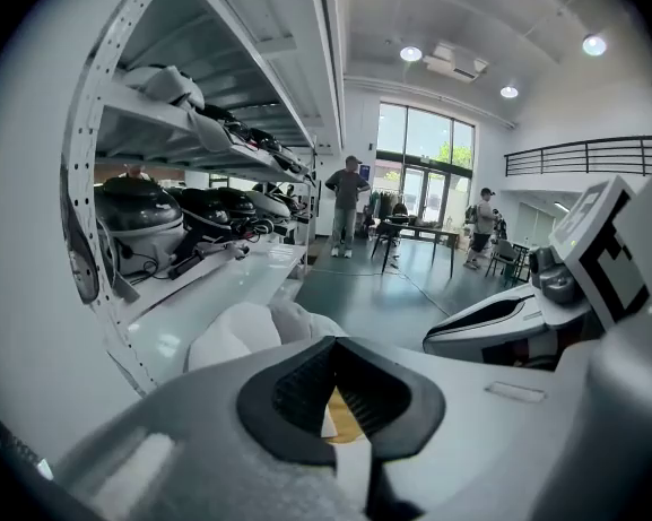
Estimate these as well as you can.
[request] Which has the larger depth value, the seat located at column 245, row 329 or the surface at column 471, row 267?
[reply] surface at column 471, row 267
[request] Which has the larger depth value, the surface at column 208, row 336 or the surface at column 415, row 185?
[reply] surface at column 415, row 185
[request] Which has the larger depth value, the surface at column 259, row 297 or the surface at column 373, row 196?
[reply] surface at column 373, row 196
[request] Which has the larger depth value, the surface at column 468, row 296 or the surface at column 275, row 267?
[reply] surface at column 468, row 296
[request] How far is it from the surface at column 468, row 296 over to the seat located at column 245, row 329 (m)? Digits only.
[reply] 2.53
